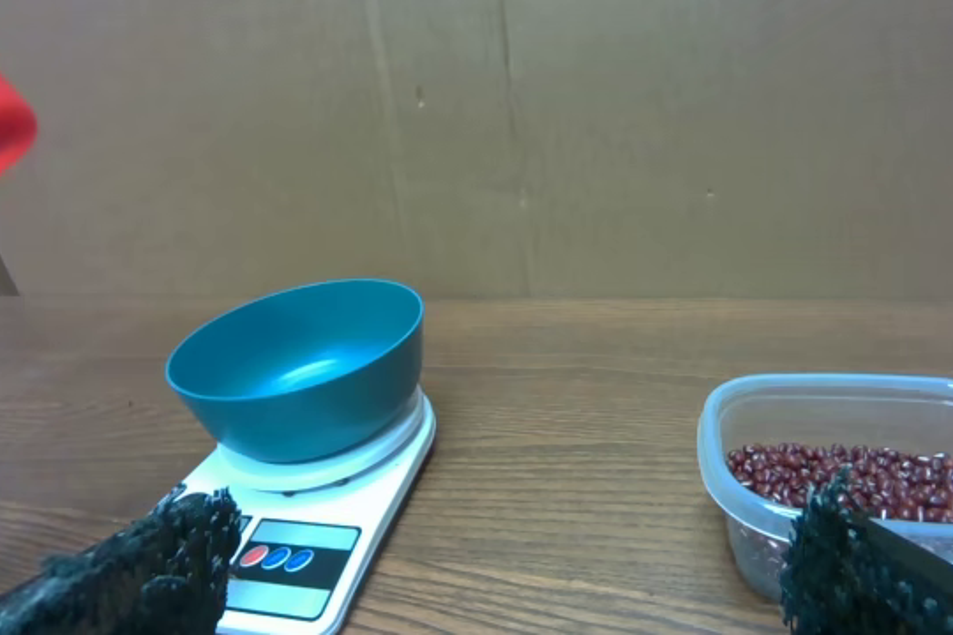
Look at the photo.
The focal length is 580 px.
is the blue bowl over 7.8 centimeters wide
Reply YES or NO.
YES

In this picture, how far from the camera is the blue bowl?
It's 44.9 centimeters away.

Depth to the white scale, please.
I'd estimate 34.2 centimeters.

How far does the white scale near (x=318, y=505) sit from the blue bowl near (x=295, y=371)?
Around 13.9 centimeters.

